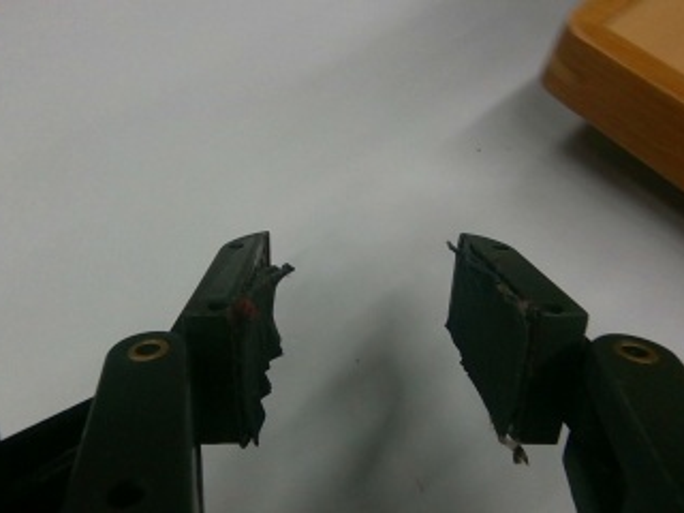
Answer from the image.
nearer of the white tabletop seen at (84,161) and point (524,201): Point (524,201)
depth of point (396,402): 12.3cm
closer: point (176,112) or point (33,377): Point (33,377)
farther one between point (214,82) and point (362,304): Point (214,82)
lens-to-point (340,276) distance: 14.3cm
Euclidean distance point (396,402) to the white tabletop seen at (84,161): 15.5cm
